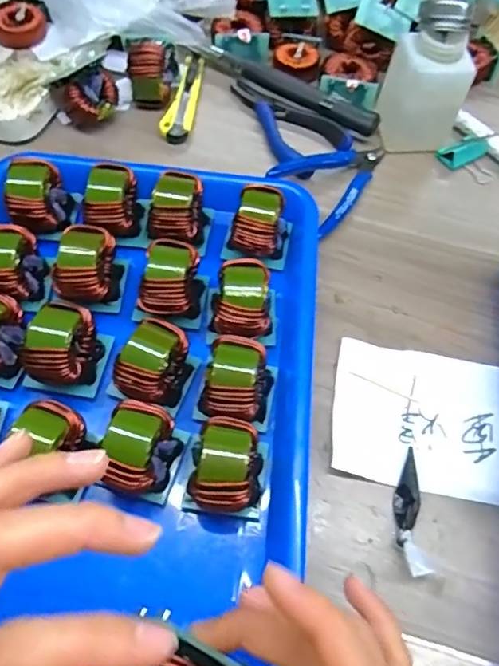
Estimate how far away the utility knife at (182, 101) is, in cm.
48.3
